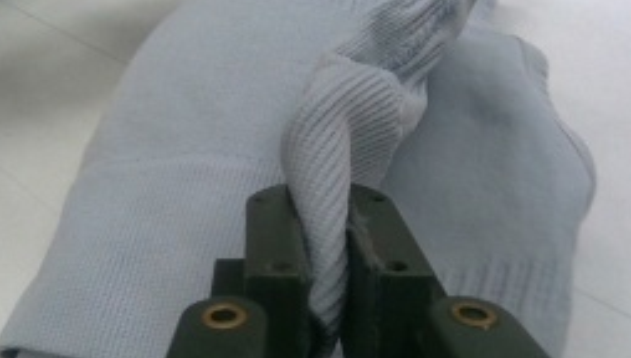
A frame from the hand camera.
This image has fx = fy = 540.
depth check: the surface at (x=314, y=314) beyond the surface at (x=33, y=128)? Return JSON. -> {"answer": false}
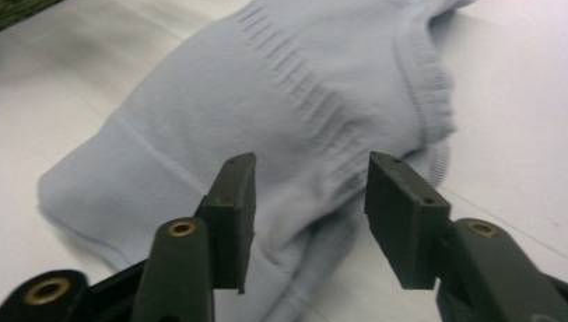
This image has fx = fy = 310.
depth check: the surface at (x=301, y=228) beyond the surface at (x=16, y=231)? Return JSON. -> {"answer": false}
